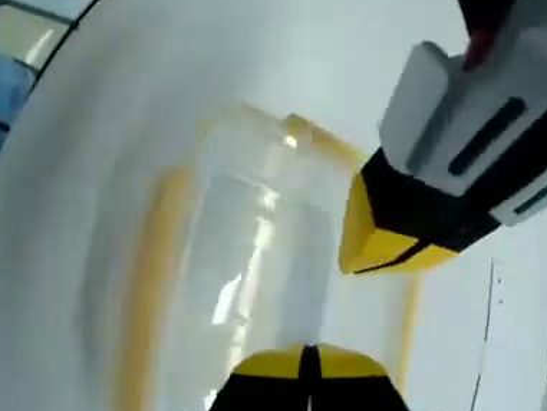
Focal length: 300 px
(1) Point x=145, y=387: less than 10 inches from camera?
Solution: Yes.
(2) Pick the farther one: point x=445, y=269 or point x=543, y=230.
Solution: Point x=543, y=230.
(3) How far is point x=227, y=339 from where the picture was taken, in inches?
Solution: Approximately 6.9 inches.
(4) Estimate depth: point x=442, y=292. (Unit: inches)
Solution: Approximately 11.2 inches.
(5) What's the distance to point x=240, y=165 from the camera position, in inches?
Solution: Approximately 8.1 inches.
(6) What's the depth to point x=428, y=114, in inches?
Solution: Approximately 2.3 inches.
